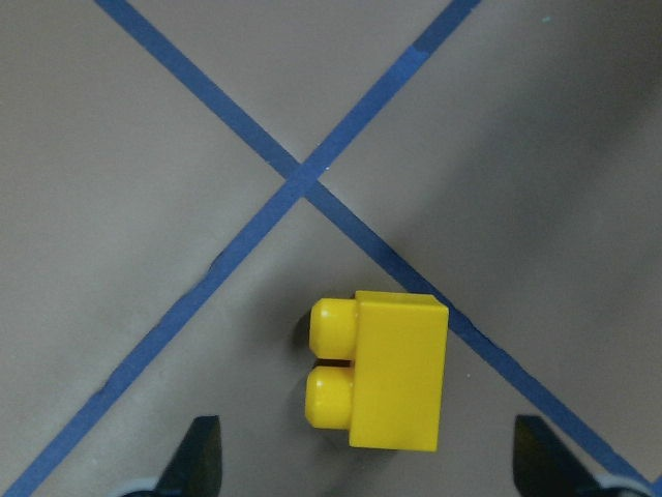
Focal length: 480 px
1. What left-right shift would put the TCP in line with the yellow block @ (385,398)? Use cm. Positive means right.
+0.8
2. Given the gripper's current pointing direction, how far ahead of the fingertips is the yellow block @ (385,398)? Use cm.
3.1
